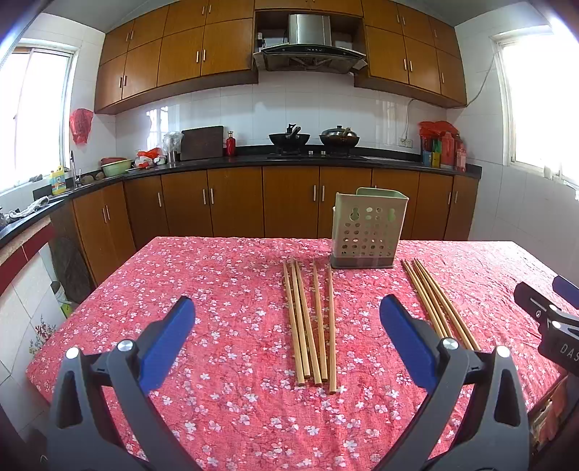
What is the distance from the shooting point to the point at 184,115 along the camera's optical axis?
5.708 feet

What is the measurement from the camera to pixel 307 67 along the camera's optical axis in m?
1.51

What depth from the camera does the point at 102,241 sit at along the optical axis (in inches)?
45.93

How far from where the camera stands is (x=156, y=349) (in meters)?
0.07

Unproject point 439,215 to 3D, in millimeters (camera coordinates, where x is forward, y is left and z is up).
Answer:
(1571, -1277, 183)

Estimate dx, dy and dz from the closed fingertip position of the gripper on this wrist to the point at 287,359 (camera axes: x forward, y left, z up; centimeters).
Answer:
(9.6, 0.1, -10.6)

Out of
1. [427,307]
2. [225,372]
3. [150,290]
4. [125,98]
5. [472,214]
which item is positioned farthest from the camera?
[472,214]

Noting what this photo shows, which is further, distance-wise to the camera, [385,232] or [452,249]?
[452,249]

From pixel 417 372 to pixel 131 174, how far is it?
6.495 ft

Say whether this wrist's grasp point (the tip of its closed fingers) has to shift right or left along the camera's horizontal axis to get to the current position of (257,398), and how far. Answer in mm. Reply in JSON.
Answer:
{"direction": "left", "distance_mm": 30}

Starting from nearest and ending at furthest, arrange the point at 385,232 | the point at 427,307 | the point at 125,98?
the point at 427,307
the point at 385,232
the point at 125,98

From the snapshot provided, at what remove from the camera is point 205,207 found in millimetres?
1499

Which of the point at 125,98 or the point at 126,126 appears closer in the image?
the point at 125,98

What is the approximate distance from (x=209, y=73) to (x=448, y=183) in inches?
83.38

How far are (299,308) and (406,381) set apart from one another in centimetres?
17.8

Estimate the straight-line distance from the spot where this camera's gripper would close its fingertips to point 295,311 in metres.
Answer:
0.19

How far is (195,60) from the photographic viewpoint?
4.038ft

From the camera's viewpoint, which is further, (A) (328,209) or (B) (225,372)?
(A) (328,209)

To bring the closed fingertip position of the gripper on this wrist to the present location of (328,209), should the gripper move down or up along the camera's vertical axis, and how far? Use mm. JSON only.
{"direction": "up", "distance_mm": 222}

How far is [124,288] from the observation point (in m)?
0.32

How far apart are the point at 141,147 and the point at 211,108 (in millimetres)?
863

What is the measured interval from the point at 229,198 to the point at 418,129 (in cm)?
197.9

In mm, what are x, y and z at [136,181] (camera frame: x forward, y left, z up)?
(1392, 1179, 428)

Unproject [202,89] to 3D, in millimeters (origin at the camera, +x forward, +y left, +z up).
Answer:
(1622, 805, 1368)

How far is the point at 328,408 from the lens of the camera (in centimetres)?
16.6

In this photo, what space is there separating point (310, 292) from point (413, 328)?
27.7 cm

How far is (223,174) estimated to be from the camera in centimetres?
141.6
